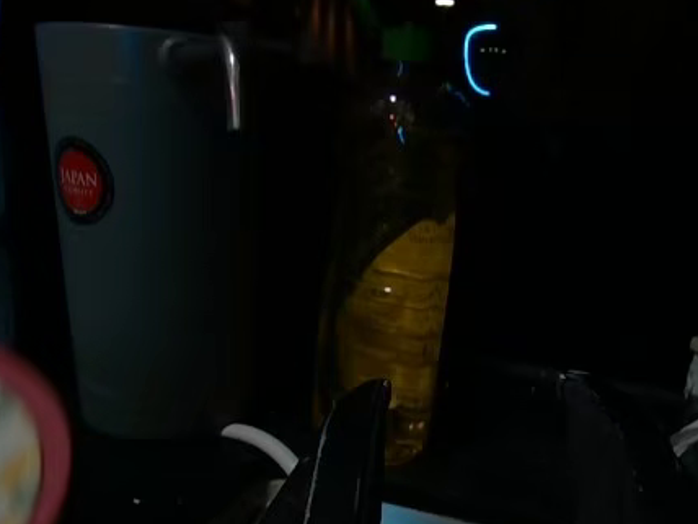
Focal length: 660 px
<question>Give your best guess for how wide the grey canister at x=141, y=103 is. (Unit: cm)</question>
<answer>Around 10.5 cm, I'd say.</answer>
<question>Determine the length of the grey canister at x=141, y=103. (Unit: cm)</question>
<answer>I'd put the grey canister at x=141, y=103 at 23.2 cm.</answer>
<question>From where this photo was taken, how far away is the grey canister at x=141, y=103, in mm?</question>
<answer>Estimated at 348 mm.</answer>
